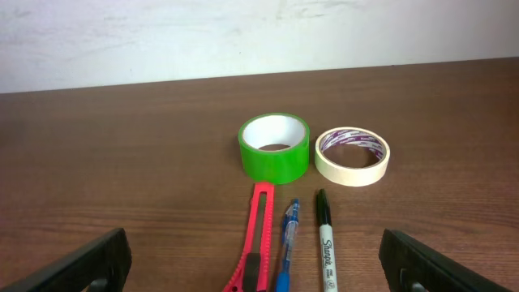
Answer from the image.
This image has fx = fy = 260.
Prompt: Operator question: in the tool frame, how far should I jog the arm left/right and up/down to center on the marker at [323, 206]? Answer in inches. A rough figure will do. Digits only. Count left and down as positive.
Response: -3, 4

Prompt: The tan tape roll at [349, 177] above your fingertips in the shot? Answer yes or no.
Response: Yes

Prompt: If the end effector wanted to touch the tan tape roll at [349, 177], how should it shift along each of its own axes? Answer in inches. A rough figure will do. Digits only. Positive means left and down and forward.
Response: -4, 4, 8

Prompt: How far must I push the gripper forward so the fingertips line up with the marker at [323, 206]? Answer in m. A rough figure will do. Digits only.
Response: 0.16

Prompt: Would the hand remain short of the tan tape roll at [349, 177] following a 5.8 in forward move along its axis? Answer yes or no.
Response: Yes

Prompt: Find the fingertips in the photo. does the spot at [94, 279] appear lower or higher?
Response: Lower

